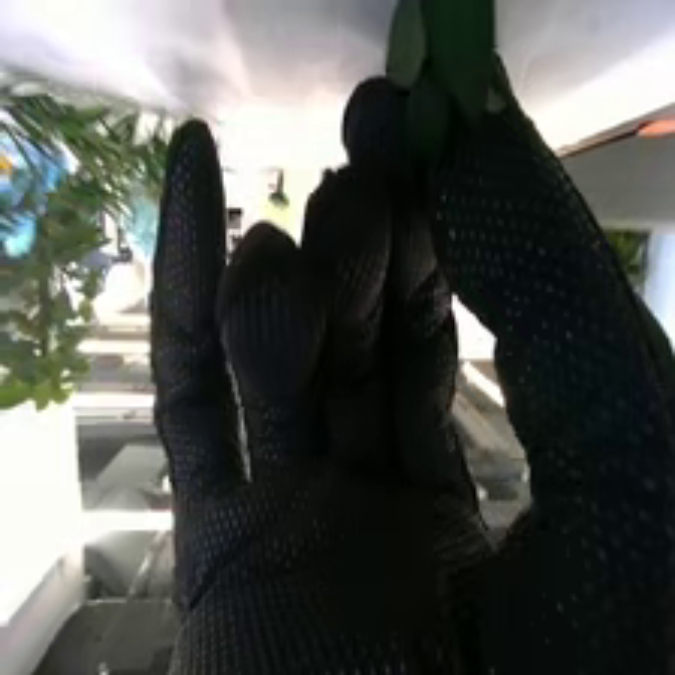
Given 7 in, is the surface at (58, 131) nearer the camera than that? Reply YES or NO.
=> YES
